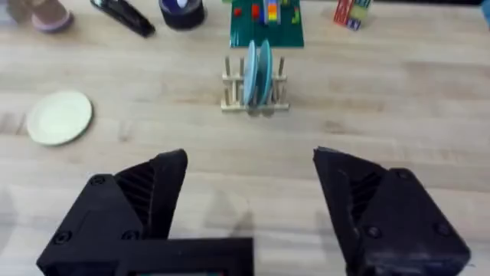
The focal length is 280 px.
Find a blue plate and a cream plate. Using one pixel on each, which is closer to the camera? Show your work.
Blue plate: pixel (250, 62), depth ≈ 45.7 cm
Cream plate: pixel (60, 115), depth ≈ 52.9 cm
Comparison: 45.7 < 52.9
Closer to the camera: blue plate
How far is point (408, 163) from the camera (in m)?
0.488
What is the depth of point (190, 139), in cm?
50.8
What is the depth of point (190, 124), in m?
0.522
